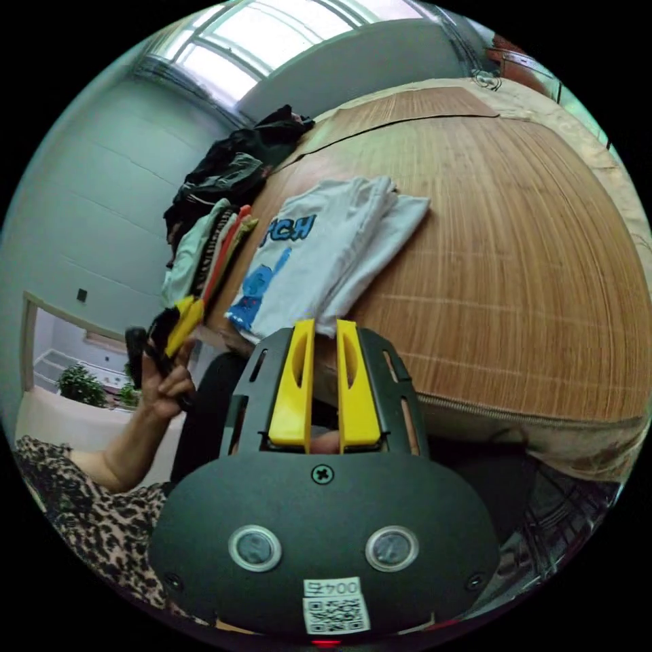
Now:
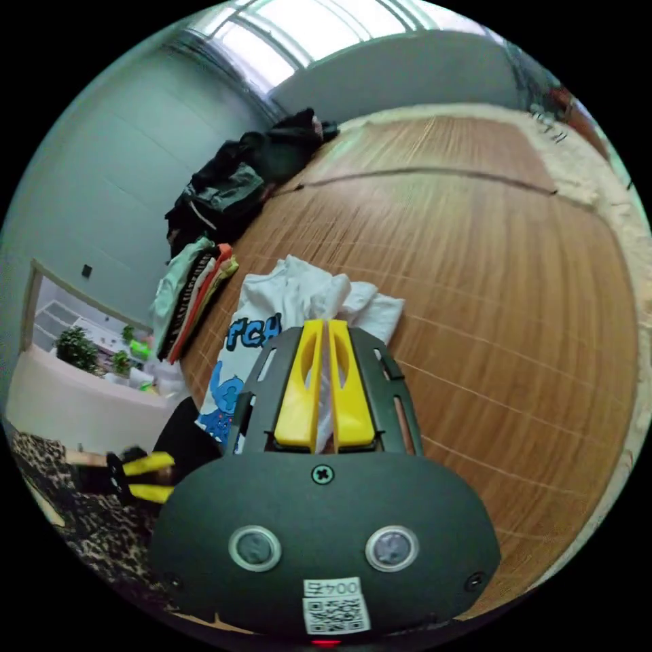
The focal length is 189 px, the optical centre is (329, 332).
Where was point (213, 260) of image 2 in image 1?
[235, 215]
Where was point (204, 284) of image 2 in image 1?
[227, 237]
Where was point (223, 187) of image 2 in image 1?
[224, 173]
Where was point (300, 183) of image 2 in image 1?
[299, 155]
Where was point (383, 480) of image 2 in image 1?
on the gripper
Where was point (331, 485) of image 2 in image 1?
on the gripper
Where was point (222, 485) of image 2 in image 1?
on the gripper
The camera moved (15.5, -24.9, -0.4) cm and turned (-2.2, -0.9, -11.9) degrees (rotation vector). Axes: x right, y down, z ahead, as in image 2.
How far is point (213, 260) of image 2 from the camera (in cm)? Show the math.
Match in image 1: (235, 215)
Lens distortion: too large to triangulate
Depth by eye ≈ 53.5 cm
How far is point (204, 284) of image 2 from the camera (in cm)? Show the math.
Match in image 1: (227, 237)
Lens distortion: too large to triangulate
Depth by eye ≈ 54.2 cm
